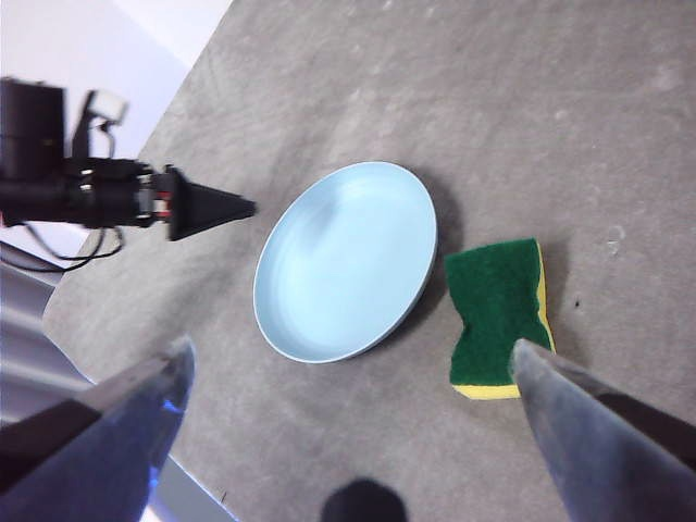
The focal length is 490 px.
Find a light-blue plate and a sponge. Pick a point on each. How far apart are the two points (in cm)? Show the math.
Light-blue plate: at (344, 266), depth ≈ 45.8 cm
Sponge: at (496, 285), depth ≈ 33.3 cm
Difference across the image ≈ 10.7 cm
Depth difference = 45.8 - 33.3 = 12.5 cm
Distance = sqrt(difference across the image^2 + depth difference^2) = sqrt(10.7^2 + 12.5^2) = 16.5 cm
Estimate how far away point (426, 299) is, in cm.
40.2
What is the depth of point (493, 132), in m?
0.44
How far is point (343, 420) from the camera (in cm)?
39.7
